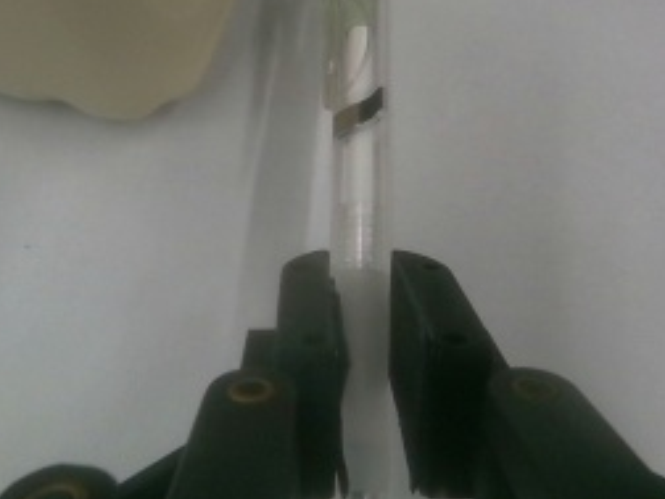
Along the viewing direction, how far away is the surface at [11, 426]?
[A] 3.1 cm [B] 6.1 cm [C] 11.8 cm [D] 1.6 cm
[C] 11.8 cm
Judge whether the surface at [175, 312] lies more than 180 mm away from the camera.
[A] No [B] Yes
[A] No
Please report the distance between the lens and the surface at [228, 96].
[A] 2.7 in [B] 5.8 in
[B] 5.8 in
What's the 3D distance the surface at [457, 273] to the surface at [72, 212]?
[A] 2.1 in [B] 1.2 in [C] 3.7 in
[C] 3.7 in
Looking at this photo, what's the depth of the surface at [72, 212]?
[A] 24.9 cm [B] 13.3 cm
[B] 13.3 cm
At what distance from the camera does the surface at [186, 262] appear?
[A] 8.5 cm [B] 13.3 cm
[B] 13.3 cm
